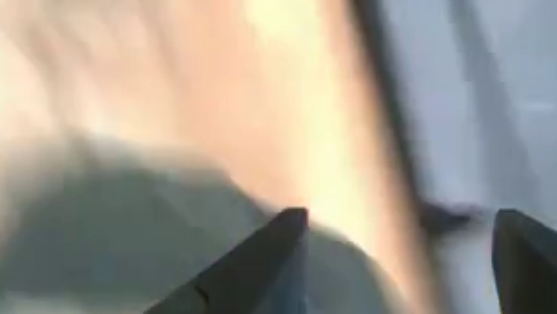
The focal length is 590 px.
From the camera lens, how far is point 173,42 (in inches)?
16.53

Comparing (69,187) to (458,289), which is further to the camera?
(458,289)

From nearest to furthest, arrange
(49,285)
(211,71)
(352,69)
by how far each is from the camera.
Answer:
(49,285) → (211,71) → (352,69)

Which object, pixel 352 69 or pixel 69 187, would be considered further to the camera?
pixel 352 69

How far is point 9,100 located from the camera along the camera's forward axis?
1.197 feet

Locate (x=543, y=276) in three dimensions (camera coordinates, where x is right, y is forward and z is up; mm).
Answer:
(38, 81, -17)

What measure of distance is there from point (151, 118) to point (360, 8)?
0.21 metres

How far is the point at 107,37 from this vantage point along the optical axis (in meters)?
0.40

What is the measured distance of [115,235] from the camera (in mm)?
376

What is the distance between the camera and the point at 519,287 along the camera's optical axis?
0.09 metres

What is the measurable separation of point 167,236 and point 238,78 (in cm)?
12.5

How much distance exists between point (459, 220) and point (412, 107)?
0.353ft

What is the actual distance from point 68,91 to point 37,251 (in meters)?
0.10

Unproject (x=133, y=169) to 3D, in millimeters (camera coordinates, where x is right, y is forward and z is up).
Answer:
(-90, 389, -8)

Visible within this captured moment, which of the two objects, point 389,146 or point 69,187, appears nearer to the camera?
point 69,187

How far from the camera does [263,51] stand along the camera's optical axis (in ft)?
1.48

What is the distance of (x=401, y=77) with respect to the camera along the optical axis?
0.51 meters

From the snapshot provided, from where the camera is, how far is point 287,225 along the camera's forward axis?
0.10 m

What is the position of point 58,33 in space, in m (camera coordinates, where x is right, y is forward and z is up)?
(-0.135, 0.385, 0.078)

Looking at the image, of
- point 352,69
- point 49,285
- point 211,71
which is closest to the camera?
point 49,285

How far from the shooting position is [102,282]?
1.202 ft

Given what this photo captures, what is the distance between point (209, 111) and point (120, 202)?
8.8 cm

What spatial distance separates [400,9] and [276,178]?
0.673ft
